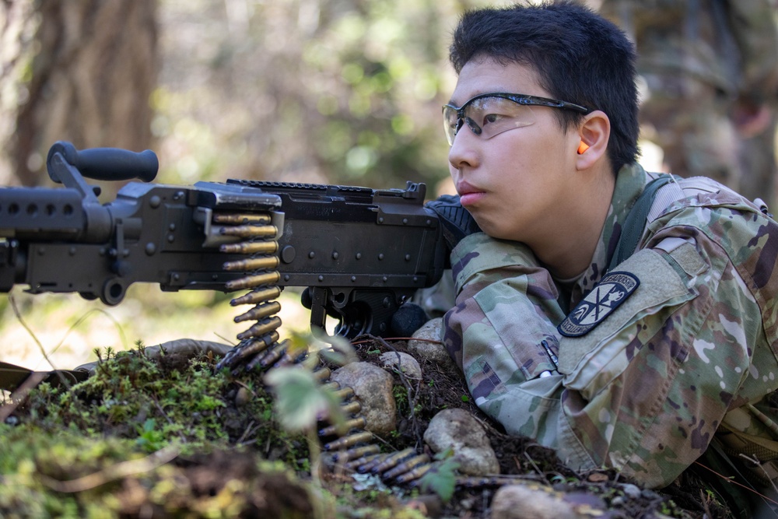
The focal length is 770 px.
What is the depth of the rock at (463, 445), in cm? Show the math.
Edges: (431, 419), (499, 472)
Physical span ≈ 30.0 cm
Span in the image = √((499 - 431)² + (472 - 419)²) = 86 px
Depth = focal length × physical span / span in the image = 770 × 30.0 / 86 = 268.6 cm
